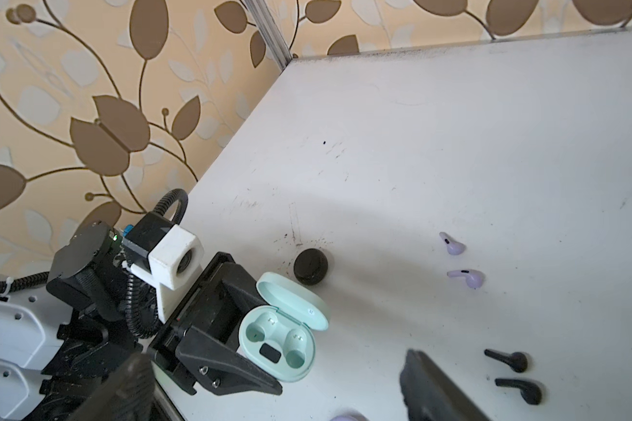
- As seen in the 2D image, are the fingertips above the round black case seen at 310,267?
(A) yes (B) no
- (B)
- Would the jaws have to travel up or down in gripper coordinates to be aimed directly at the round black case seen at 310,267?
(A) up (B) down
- (B)
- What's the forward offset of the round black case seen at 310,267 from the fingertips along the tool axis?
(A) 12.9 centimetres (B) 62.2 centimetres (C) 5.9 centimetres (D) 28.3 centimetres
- (D)
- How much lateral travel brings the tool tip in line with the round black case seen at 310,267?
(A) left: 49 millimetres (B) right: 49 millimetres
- (B)
